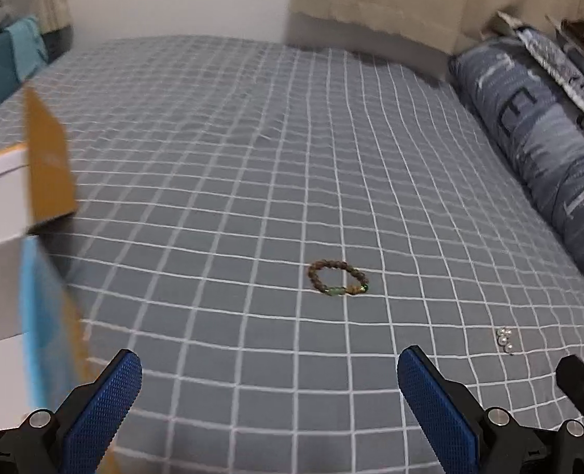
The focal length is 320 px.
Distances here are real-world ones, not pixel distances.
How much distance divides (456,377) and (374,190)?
1.039 feet

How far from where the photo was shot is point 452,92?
3.069 ft

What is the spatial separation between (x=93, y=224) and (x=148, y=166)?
149 millimetres

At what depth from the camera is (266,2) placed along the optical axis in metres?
0.842

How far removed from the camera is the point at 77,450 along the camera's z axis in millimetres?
52

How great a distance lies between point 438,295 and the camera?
35.5 cm

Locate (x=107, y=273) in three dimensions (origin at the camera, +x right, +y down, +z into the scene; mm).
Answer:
(-198, 36, 299)

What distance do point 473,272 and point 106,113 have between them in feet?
2.503

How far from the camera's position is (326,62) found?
2.888 feet

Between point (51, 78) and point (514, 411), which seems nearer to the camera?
point (514, 411)

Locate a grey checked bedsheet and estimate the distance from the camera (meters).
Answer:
(250, 174), 0.476 meters

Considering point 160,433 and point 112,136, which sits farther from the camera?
point 112,136

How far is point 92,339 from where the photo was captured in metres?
0.243

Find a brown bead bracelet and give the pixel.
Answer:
(338, 278)

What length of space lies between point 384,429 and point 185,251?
27.4 cm

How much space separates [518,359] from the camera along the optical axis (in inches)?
11.76

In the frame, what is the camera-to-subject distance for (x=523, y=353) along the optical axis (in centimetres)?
30.6

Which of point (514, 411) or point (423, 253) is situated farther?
point (423, 253)

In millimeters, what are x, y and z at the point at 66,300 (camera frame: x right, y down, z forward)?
(-197, 52, 224)
